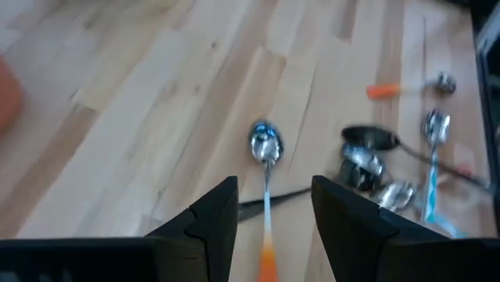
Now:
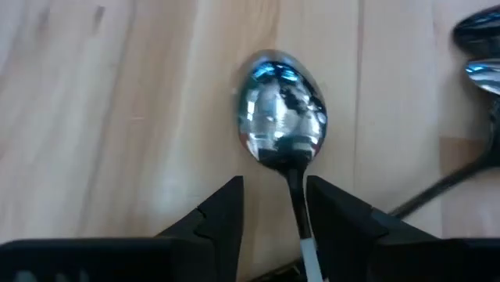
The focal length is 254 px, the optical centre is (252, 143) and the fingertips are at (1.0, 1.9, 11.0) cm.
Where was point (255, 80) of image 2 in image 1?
[257, 130]
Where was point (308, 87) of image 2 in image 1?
[278, 138]
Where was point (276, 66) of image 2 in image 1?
[266, 127]
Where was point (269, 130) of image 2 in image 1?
[259, 150]
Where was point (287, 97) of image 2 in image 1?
[267, 141]
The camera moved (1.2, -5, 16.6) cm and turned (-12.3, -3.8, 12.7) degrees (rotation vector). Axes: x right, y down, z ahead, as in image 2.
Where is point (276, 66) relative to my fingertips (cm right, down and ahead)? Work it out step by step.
Same point in image 1: (266, 127)
Lens distortion: small
Without the rotation = (266, 127) rotated by (12.3, 3.8, -12.7) degrees = (274, 66)
Parallax in x = 274 - 276 = -2 px, too small to triangulate
Depth ≈ 11.2 cm
Right of the camera = (x - centre x) * depth / focal length = (276 - 252) * 11.2 / 254 = 1.1 cm
Down from the camera = (y - centre y) * depth / focal length = (66 - 143) * 11.2 / 254 = -3.4 cm
Offset = (right, down, depth) - fingertips = (1.1, -3.4, 11.2) - (1.0, 1.9, 11.0) = (0.1, -5.3, 0.2) cm
Is that point where the fingertips would close? no
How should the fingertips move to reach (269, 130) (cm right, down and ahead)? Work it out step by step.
Same point in image 1: (259, 150)
Lens distortion: small
Without the rotation = (259, 150) rotated by (12.3, 3.8, -12.7) degrees = (271, 92)
Parallax in y = 92 - 130 = -38 px
Pixels from centre = 92 - 143 = -51 px
Depth = (focal length * move down - pixels from centre * move ahead) / parallax = (254 * (-5) - (-51) * 16.6) / (-38) = (-1270 - (-846.6)) / (-38) = -423.4 / (-38) = 11.1 cm
Right of the camera = (x - centre x) * depth / focal length = (269 - 252) * 11.1 / 254 = 0.7 cm
Down from the camera = (y - centre y) * depth / focal length = (130 - 143) * 11.1 / 254 = -0.6 cm
Offset = (right, down, depth) - fingertips = (0.7, -0.6, 11.1) - (1.0, 1.9, 11.0) = (-0.3, -2.5, 0.1) cm
Is that point where the fingertips would close? no
